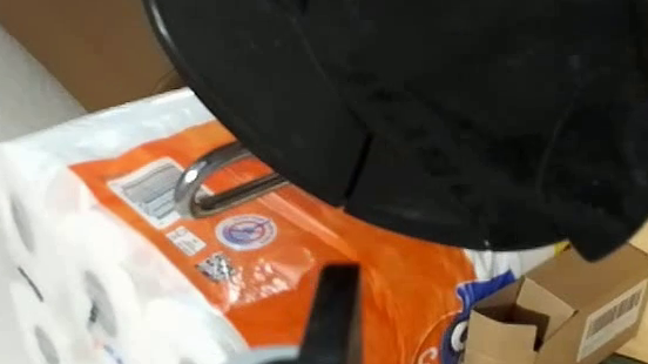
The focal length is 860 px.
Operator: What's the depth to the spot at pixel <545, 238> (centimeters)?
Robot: 20.5 centimeters
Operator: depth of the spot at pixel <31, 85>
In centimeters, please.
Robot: 117.5 centimeters
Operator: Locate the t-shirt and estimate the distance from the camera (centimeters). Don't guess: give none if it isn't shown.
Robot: none
